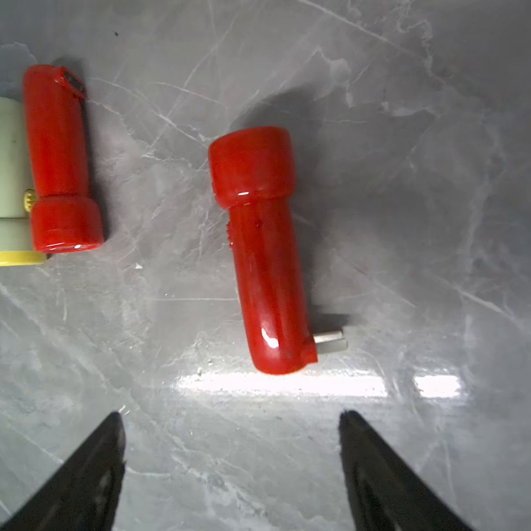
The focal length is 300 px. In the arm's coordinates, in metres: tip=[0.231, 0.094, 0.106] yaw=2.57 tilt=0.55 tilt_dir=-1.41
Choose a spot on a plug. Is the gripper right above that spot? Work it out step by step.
Plug: pixel (331, 343)
Going straight down, the gripper lands at: (274, 355)
Error right in the picture ≈ 0.026 m
Error up in the picture ≈ -0.001 m
Picture right, in the arm's axes = (cos(yaw), sin(yaw)) = (cos(2.57), sin(2.57)) = (-0.841, 0.541)
Picture up, in the arm's axes = (-sin(yaw), cos(yaw)) = (-0.541, -0.841)
Move = error right × picture right + error up × picture up = 0.026 × (-0.841, 0.541) + (-0.001) × (-0.541, -0.841) = (-0.021, 0.015) m
Goal = tip + move = (0.231, 0.094) + (-0.021, 0.015) = (0.210, 0.109) m
Length of the move = √((-0.021)² + 0.015²) = 0.026 m
Lined up (within 0.02 m)? 0.026 ≥ 0.02, so no
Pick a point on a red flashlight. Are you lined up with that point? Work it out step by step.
Red flashlight: pixel (263, 257)
Going straight down, the gripper lands at: (274, 355)
Error right in the picture ≈ -0.006 m
Error up in the picture ≈ 0.048 m
Picture right, in the arm's axes = (cos(yaw), sin(yaw)) = (cos(2.57), sin(2.57)) = (-0.841, 0.541)
Picture up, in the arm's axes = (-sin(yaw), cos(yaw)) = (-0.541, -0.841)
Move = error right × picture right + error up × picture up = -0.006 × (-0.841, 0.541) + 0.048 × (-0.541, -0.841) = (-0.021, -0.044) m
Goal = tip + move = (0.231, 0.094) + (-0.021, -0.044) = (0.210, 0.050) m
Length of the move = √((-0.021)² + (-0.044)²) = 0.049 m
Lined up (within 0.02 m)? 0.049 ≥ 0.02, so no
